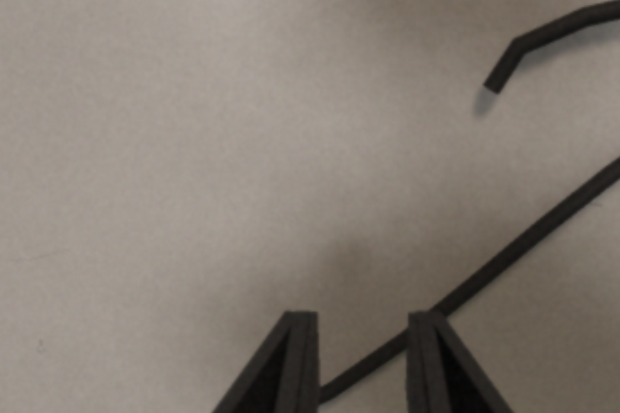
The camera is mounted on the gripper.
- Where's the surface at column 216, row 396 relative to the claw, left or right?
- left
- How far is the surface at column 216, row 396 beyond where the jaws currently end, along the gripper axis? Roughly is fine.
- 3 centimeters
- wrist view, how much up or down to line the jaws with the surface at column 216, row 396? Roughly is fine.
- down 4 centimeters
